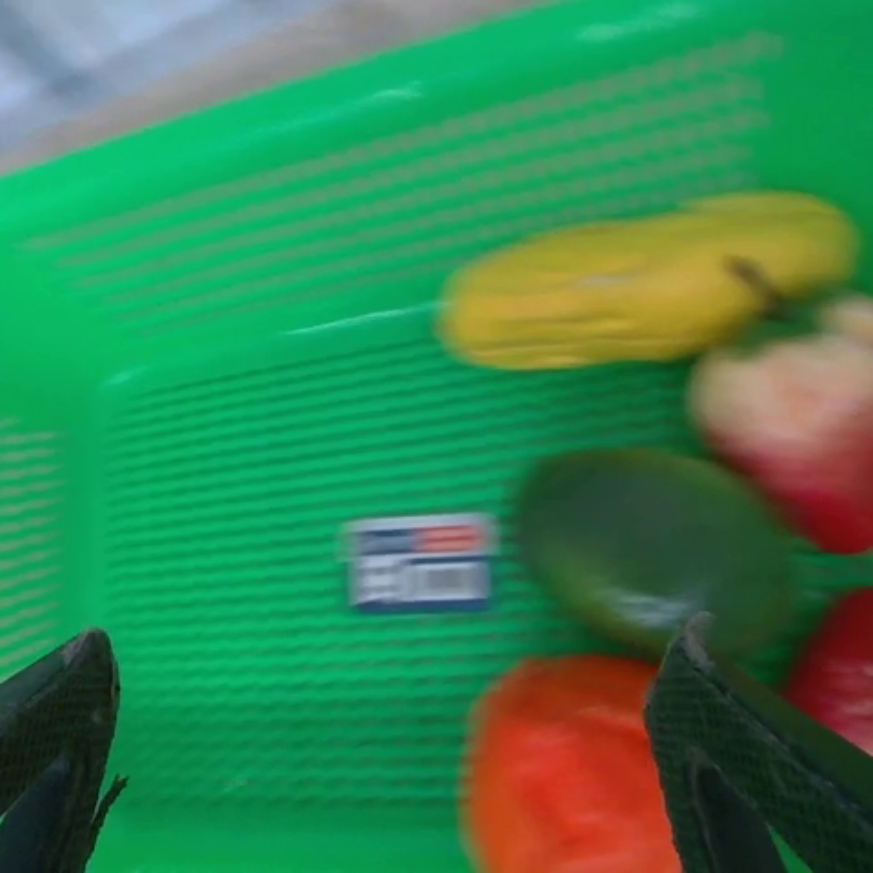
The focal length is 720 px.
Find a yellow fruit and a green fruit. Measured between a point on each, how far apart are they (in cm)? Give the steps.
Yellow fruit: at (641, 282), depth: about 21.2 cm
Green fruit: at (652, 546), depth: about 18.4 cm
Difference in the image plane: about 7.4 cm
Depth difference = 21.2 - 18.4 = 2.8 cm
Total distance = sqrt(difference in the image plane^2 + depth difference^2) = sqrt(7.4^2 + 2.8^2) = 7.9 cm
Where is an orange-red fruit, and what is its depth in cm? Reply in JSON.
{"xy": [566, 775], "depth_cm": 16.8}
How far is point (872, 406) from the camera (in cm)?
18.1
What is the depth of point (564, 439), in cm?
25.3
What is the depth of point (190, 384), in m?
0.312
